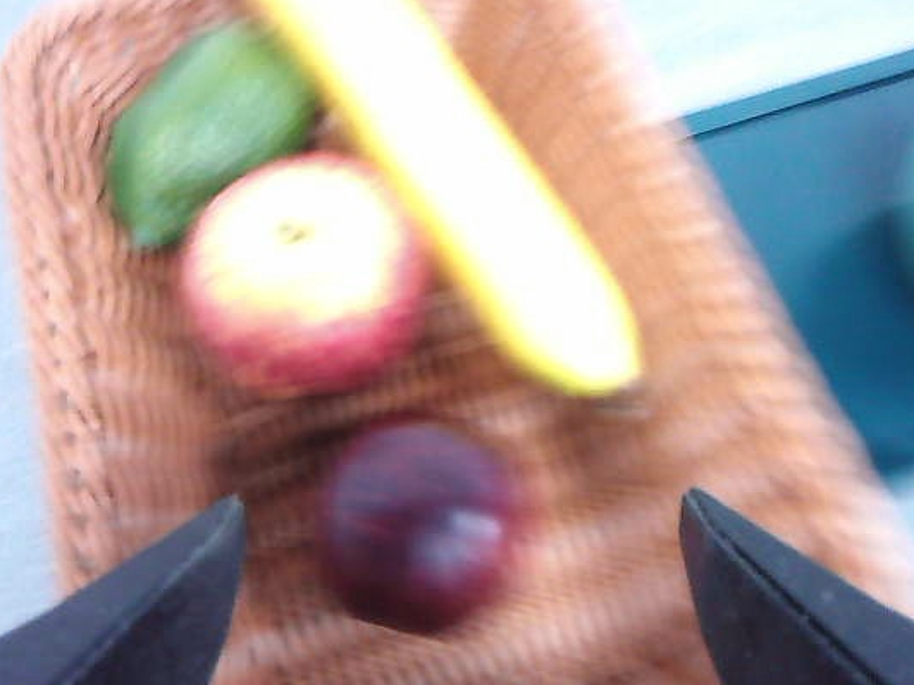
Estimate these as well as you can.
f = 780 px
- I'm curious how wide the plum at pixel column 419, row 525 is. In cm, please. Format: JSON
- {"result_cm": 5.1}
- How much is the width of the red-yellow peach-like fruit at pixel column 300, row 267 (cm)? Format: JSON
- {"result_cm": 6.3}
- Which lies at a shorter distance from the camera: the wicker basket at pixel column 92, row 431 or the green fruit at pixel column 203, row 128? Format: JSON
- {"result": "wicker basket"}
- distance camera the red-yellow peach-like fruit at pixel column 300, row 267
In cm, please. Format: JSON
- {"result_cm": 20.8}
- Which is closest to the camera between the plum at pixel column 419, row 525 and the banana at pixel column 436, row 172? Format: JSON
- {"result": "plum"}
